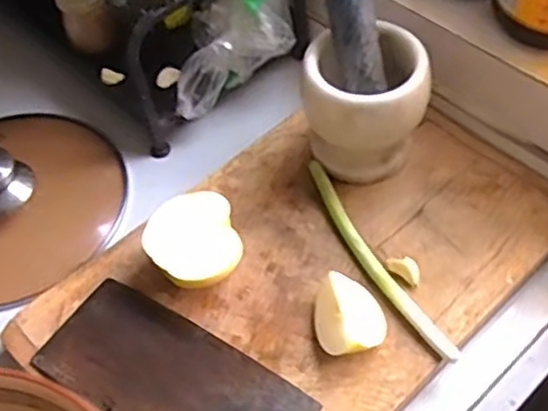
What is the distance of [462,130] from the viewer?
69.5 centimetres

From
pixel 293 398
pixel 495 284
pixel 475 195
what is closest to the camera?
pixel 293 398

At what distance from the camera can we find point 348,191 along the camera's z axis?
655 millimetres

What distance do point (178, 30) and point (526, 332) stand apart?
0.500 m

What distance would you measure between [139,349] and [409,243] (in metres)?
0.255

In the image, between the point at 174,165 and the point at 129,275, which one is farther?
the point at 174,165

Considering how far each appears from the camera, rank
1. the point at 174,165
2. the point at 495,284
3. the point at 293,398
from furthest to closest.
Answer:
the point at 174,165, the point at 495,284, the point at 293,398

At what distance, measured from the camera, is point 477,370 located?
573mm

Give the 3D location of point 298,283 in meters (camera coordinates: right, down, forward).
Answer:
(0.022, 0.069, 0.598)

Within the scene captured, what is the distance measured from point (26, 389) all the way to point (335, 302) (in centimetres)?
26.2

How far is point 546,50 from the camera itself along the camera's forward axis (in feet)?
2.085

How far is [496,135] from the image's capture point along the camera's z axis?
0.677 m

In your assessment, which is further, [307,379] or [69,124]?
[69,124]

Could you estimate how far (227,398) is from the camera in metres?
0.528

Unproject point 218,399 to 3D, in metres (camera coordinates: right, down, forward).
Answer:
(-0.043, 0.151, 0.528)

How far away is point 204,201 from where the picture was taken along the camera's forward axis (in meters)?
0.587

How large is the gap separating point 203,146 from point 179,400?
0.308 metres

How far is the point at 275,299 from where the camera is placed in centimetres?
59.0

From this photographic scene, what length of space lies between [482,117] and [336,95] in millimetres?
191

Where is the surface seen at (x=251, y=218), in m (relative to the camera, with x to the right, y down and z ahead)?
(-0.021, 0.012, 0.640)

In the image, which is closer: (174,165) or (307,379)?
(307,379)

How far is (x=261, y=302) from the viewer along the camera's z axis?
0.589 m

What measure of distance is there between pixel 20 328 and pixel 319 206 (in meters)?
0.289
